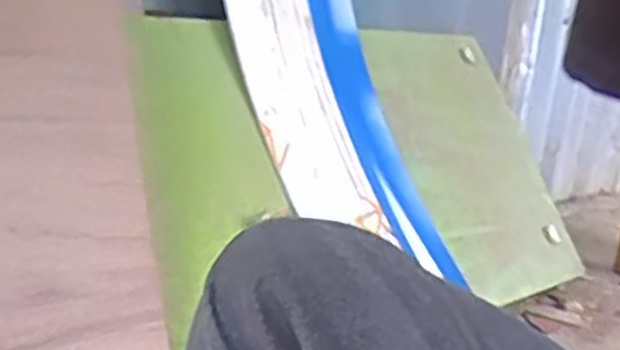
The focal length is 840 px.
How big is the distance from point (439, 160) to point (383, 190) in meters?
0.236

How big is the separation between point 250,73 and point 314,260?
38.95 inches

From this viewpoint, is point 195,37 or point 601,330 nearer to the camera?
point 195,37

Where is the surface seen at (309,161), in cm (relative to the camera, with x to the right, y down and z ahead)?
(-0.1, -2.3, 139.2)

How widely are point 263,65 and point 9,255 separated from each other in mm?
685

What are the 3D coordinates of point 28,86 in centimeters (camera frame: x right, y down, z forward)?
(-29.1, -9.1, 86.0)

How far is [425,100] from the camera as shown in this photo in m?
1.767

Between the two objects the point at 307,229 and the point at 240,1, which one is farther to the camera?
the point at 240,1

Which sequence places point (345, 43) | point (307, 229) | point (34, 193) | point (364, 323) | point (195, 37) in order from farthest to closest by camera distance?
point (345, 43) → point (195, 37) → point (34, 193) → point (307, 229) → point (364, 323)

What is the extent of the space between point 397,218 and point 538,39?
1292 mm

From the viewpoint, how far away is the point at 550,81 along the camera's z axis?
8.470 ft

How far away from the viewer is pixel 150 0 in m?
1.425

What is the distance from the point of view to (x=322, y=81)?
5.033ft

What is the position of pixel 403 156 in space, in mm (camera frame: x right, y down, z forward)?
(176, -34, 1589)

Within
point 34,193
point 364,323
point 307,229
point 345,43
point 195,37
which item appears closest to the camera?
point 364,323

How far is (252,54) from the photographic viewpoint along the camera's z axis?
141.2cm

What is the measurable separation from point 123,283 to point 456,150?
3.259ft

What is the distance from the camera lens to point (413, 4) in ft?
6.303

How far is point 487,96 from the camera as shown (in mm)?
2000

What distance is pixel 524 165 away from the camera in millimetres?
1907

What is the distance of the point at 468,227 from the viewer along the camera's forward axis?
1633mm

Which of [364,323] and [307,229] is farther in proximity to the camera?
[307,229]

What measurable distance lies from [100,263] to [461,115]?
112.0 cm
